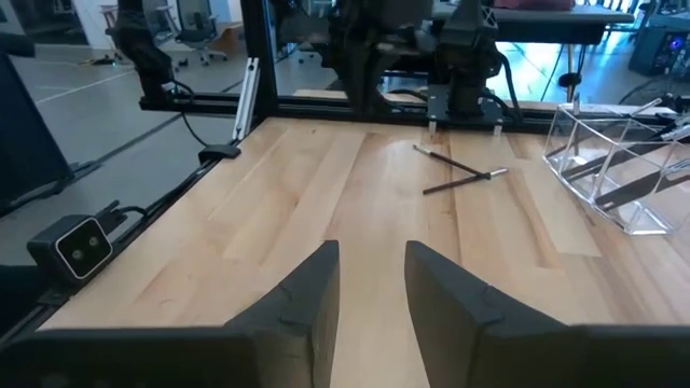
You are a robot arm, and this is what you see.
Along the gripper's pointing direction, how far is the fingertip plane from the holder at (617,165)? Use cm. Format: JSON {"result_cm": 27.6}
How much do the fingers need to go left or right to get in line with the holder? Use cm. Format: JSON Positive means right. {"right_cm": 29.5}
